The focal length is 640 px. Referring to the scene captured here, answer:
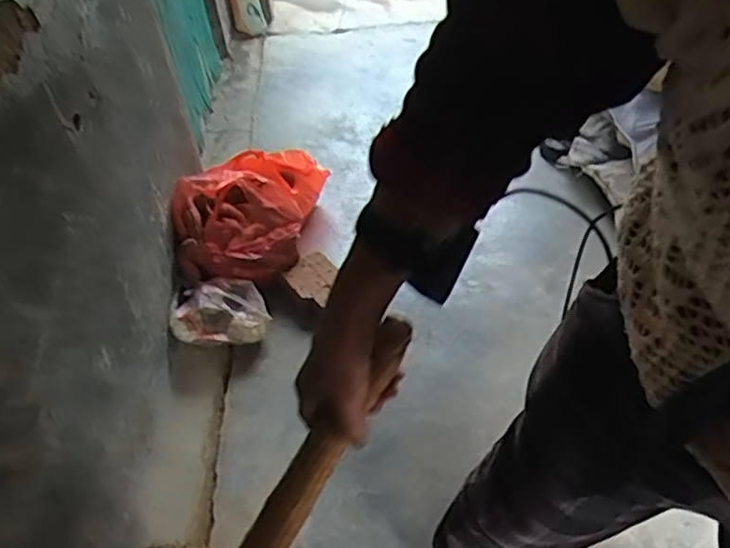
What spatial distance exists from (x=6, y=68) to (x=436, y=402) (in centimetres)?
91.6

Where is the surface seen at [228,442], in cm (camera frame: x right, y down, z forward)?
(-25.7, 31.7, 122.1)

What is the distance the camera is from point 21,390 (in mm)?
733

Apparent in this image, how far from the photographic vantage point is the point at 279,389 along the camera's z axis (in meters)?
1.291

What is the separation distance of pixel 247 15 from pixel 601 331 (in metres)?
1.978

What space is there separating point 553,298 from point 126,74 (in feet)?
3.165

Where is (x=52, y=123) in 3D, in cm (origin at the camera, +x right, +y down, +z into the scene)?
(-40.4, -19.5, 84.2)

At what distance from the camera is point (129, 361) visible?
41.53 inches

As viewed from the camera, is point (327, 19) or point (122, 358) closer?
point (122, 358)

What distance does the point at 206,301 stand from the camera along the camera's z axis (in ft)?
4.331

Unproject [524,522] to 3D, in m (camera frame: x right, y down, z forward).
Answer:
(0.158, 0.246, 0.634)

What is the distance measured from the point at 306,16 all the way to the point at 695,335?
87.61 inches

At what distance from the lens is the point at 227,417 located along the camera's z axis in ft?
4.125

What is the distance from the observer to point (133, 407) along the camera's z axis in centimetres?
105.2

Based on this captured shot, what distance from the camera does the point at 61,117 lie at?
0.876 meters

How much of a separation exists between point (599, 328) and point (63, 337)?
674 millimetres

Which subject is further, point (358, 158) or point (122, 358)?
point (358, 158)

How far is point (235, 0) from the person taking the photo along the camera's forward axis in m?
2.088

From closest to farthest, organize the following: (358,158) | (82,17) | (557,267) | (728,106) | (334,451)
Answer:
(728,106) → (334,451) → (82,17) → (557,267) → (358,158)

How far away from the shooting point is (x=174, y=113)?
137.9 centimetres

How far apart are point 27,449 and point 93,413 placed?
0.182 metres

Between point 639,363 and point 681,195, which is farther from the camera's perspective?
point 639,363

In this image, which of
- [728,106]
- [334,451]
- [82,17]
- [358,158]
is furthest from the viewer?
[358,158]
